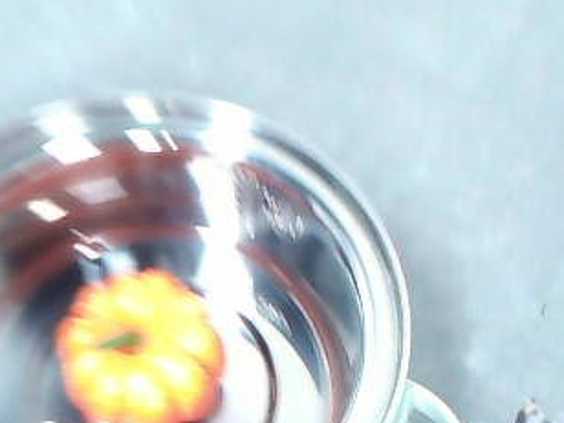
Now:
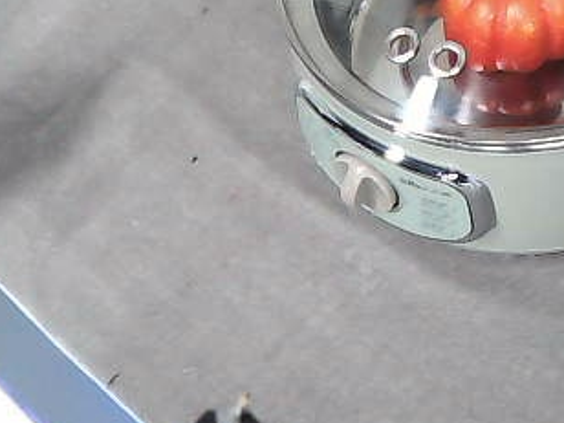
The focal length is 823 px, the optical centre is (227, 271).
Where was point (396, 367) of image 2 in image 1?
out of view
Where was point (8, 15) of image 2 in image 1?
out of view
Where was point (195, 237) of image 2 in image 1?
out of view
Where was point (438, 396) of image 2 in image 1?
out of view
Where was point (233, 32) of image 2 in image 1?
out of view
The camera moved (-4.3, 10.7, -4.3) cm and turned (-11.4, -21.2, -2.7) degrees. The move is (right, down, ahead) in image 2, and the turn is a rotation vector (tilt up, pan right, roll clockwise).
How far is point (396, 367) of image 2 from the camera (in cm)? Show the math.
Same point in image 1: out of view, so can't triangulate
Depth by eye: about 46.6 cm
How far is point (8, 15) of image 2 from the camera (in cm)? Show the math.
Same point in image 1: out of view, so can't triangulate
Depth by eye: about 65.2 cm
